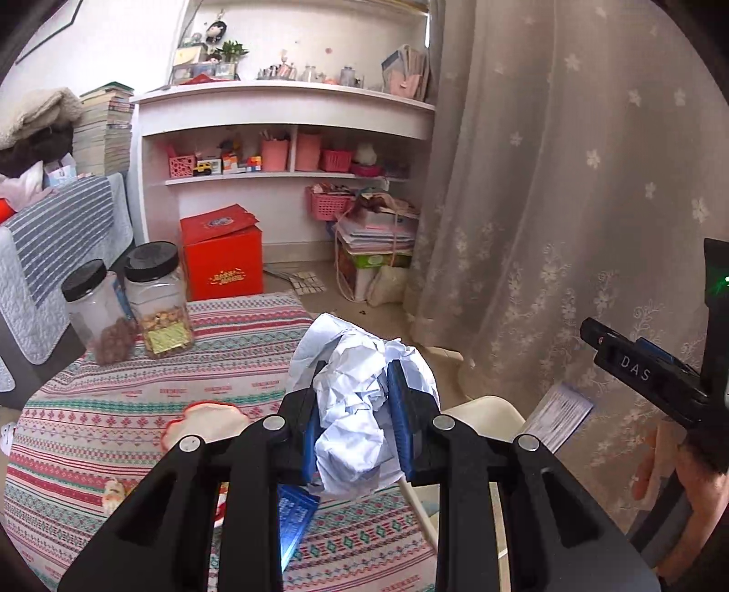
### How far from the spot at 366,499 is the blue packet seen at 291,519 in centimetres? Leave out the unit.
9.2

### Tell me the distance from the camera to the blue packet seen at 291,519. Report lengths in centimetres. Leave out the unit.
19.1

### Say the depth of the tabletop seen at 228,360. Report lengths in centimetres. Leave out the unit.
39.1

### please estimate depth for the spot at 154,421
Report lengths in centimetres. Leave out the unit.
27.6

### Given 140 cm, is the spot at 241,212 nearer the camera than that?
Yes

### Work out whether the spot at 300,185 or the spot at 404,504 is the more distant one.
spot at 300,185

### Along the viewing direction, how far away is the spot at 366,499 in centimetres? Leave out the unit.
25.0

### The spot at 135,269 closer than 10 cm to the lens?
No

